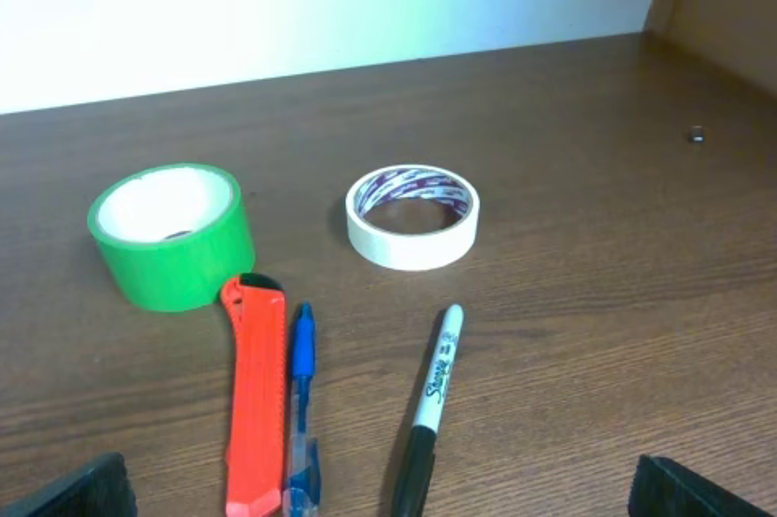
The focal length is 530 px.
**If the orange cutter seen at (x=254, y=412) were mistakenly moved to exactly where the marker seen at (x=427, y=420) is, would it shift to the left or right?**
Right.

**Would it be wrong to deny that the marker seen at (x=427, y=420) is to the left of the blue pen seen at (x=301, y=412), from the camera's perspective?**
No.

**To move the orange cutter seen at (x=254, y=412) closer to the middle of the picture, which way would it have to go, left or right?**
Right.

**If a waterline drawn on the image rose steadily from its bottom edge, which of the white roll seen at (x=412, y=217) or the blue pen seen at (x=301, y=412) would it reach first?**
The blue pen.

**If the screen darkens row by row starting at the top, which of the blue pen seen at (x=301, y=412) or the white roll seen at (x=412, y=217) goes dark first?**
The white roll.

